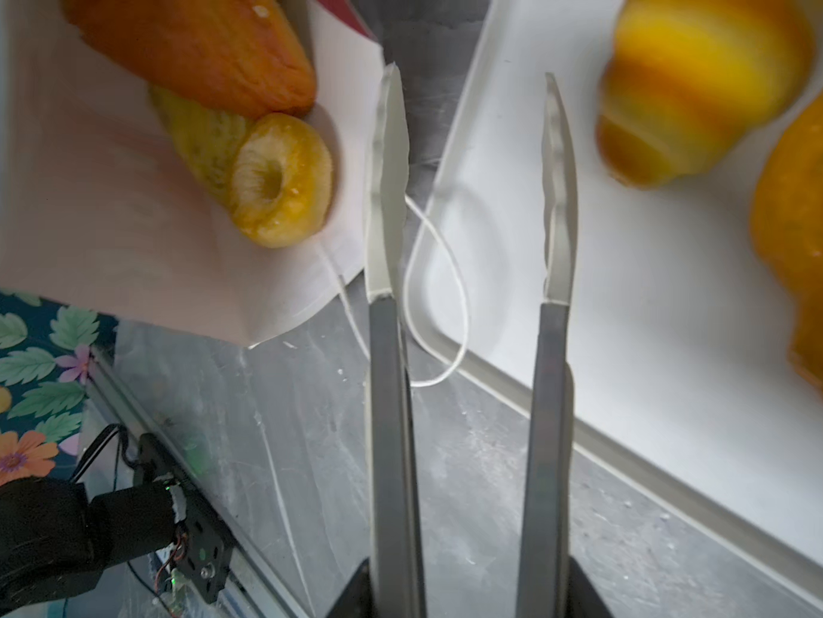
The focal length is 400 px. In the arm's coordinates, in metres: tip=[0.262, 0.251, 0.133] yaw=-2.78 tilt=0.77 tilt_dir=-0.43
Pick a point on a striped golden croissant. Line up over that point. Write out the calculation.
Striped golden croissant: at (698, 81)
Going straight down, the gripper lands at: (462, 577)
Error right in the picture ≈ 0.046 m
Error up in the picture ≈ 0.134 m
Picture right, in the arm's axes = (cos(yaw), sin(yaw)) = (cos(-2.78), sin(-2.78)) = (-0.935, -0.354)
Picture up, in the arm's axes = (-sin(yaw), cos(yaw)) = (0.354, -0.935)
Move = error right × picture right + error up × picture up = 0.046 × (-0.935, -0.354) + 0.134 × (0.354, -0.935) = (0.004, -0.142) m
New position = tip + move = (0.262, 0.251) + (0.004, -0.142) = (0.266, 0.109) m
Length of the move = √(0.004² + (-0.142)²) = 0.142 m
Lined up before moving (within 0.02 m)? 0.142 ≥ 0.02, so no
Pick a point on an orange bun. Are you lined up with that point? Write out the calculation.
Orange bun: at (201, 49)
Going straight down, the gripper lands at: (462, 577)
Error right in the picture ≈ -0.212 m
Error up in the picture ≈ 0.229 m
Picture right, in the arm's axes = (cos(yaw), sin(yaw)) = (cos(-2.78), sin(-2.78)) = (-0.935, -0.354)
Picture up, in the arm's axes = (-sin(yaw), cos(yaw)) = (0.354, -0.935)
Move = error right × picture right + error up × picture up = -0.212 × (-0.935, -0.354) + 0.229 × (0.354, -0.935) = (0.279, -0.139) m
New position = tip + move = (0.262, 0.251) + (0.279, -0.139) = (0.541, 0.112) m
Length of the move = √(0.279² + (-0.139)²) = 0.312 m
Lined up (within 0.02 m)? 0.312 ≥ 0.02, so no
